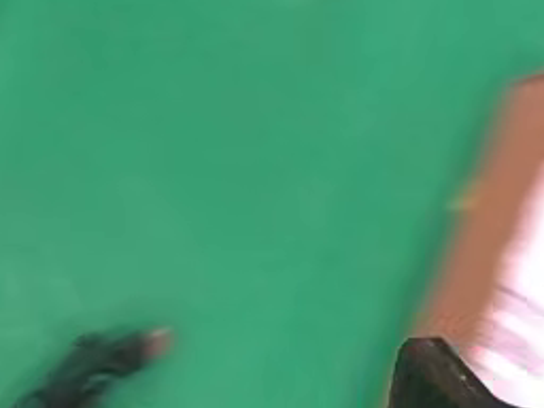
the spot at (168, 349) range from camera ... 39.9 cm
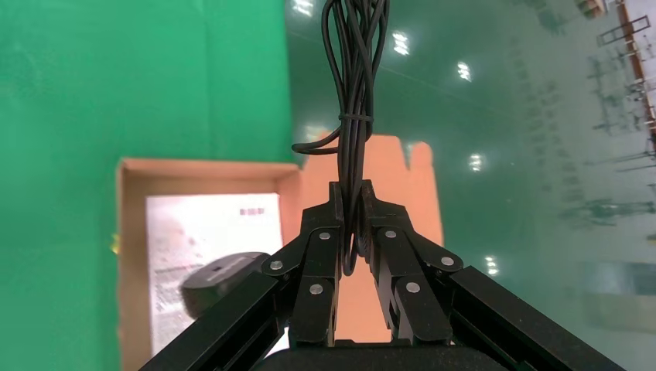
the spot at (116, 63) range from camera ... 34.4 cm
